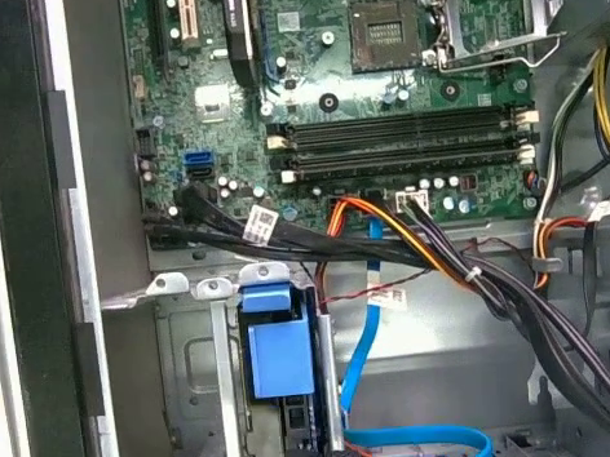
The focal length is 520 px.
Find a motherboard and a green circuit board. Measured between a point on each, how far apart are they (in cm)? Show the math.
Motherboard: at (299, 84), depth ≈ 31.5 cm
Green circuit board: at (317, 7), depth ≈ 31.3 cm
Gap across the image ≈ 4.9 cm
Depth gap = 31.5 − 31.3 = 0.2 cm
Straight-line distance = √(gap across the image² + depth gap²) = √(4.9² + 0.2²) = 4.9 cm
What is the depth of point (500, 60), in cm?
30.6
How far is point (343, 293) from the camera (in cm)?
27.9
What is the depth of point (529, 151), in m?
0.295
